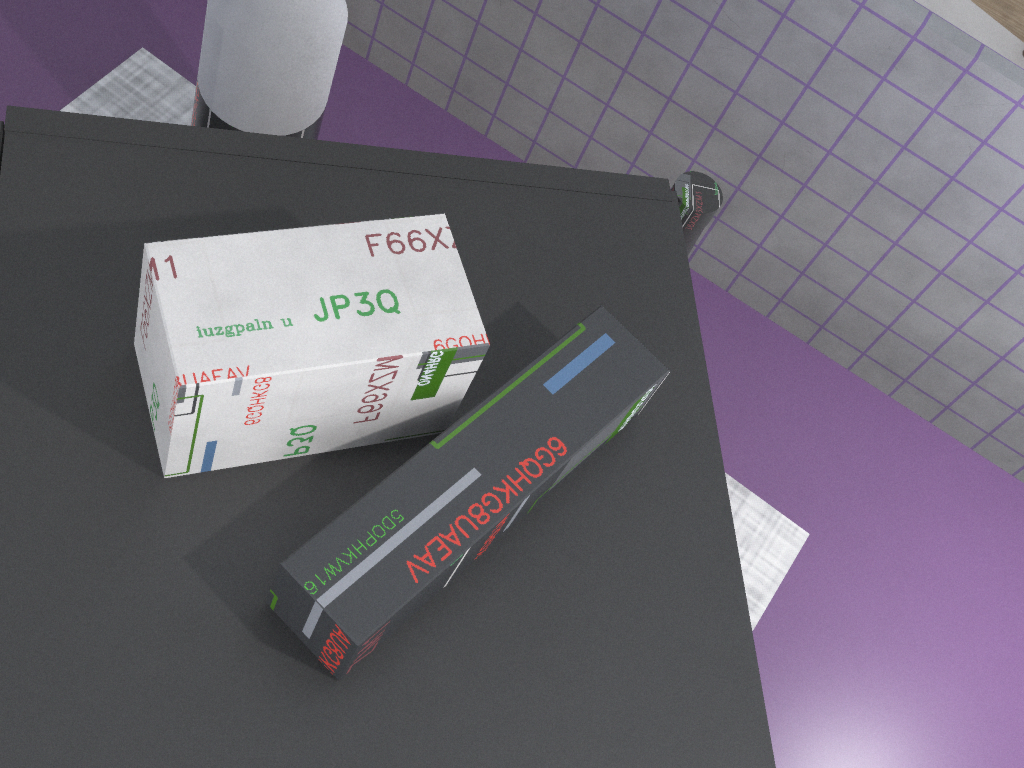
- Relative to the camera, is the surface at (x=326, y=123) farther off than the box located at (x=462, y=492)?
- Yes
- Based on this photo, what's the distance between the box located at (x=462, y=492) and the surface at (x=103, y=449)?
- Estimated: 14.6 centimeters.
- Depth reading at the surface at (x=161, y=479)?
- I'd estimate 56.8 centimeters.
